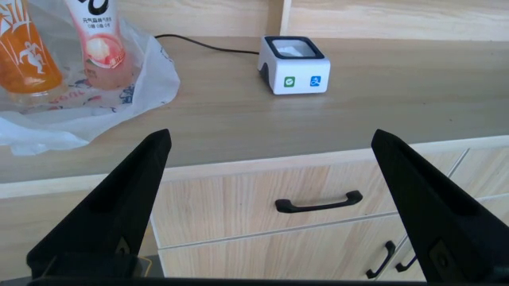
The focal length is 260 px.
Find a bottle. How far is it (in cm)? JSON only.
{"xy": [106, 59], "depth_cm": 37.1}
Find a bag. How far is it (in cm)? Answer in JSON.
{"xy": [59, 125], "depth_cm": 26.9}
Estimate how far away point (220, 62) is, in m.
0.53
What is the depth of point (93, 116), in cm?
29.6
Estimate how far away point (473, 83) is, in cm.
53.9
